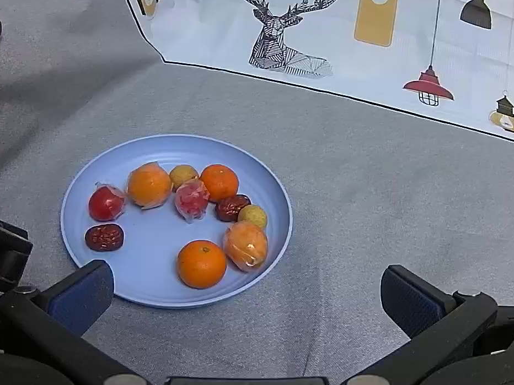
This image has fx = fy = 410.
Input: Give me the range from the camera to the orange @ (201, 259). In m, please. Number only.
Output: 0.302
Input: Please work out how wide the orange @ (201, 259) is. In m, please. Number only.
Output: 0.037
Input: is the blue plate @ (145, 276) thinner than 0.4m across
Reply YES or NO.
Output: YES
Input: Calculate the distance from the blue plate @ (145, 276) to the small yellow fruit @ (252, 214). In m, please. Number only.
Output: 0.103
